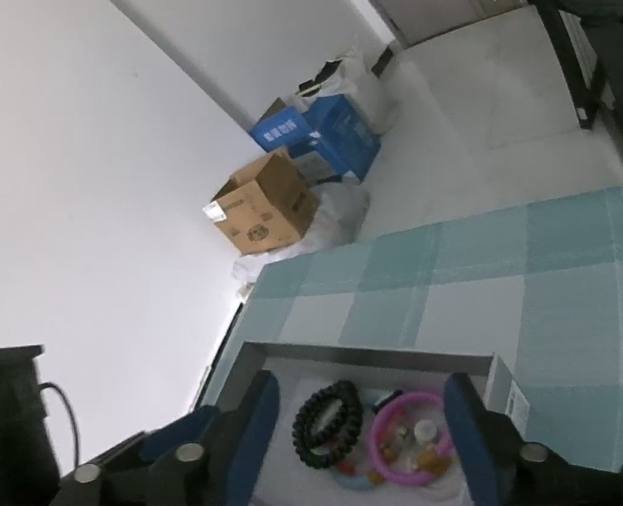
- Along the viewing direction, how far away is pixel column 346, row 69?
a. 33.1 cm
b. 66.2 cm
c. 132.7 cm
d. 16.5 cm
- c. 132.7 cm
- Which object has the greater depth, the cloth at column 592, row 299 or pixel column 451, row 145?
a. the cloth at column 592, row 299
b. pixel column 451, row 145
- b. pixel column 451, row 145
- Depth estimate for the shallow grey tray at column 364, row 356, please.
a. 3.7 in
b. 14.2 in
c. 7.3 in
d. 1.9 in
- c. 7.3 in
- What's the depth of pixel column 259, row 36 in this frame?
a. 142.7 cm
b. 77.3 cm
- a. 142.7 cm
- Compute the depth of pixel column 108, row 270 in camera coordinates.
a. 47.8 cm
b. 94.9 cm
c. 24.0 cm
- b. 94.9 cm
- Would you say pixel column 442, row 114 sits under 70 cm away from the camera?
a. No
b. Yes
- a. No
